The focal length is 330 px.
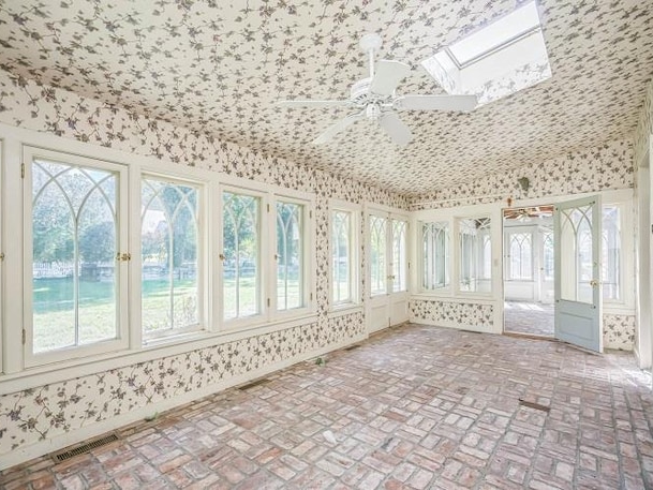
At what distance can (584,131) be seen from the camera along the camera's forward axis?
4.28m

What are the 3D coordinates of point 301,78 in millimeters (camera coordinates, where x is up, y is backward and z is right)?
(1319, -2612, -196)

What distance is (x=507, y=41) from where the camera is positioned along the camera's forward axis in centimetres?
292

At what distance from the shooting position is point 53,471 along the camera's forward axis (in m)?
2.12

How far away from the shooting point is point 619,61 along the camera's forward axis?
2.88 m

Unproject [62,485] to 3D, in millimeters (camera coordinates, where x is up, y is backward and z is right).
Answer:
(-1451, -1997, -1594)

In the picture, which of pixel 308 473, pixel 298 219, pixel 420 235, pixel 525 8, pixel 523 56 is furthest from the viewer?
pixel 420 235

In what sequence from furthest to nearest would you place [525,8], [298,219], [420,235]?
[420,235] > [298,219] > [525,8]

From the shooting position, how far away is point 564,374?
12.3 ft

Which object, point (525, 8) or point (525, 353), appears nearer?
point (525, 8)

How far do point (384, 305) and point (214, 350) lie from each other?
3358 millimetres

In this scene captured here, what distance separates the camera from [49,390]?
2.33m

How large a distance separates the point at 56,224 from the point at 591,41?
4.36 metres

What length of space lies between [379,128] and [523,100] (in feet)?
4.87

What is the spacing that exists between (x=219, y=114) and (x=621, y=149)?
18.1ft

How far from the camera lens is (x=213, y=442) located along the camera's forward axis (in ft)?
8.01

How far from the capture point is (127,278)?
2.75 m

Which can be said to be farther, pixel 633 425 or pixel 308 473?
pixel 633 425

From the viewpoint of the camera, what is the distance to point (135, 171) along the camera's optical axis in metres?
2.79

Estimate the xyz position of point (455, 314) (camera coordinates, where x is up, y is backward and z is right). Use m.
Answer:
(-1.28, -6.05, 2.37)

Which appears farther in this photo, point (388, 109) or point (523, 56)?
point (523, 56)

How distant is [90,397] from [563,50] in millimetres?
4630

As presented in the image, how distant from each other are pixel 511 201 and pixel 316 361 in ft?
13.8
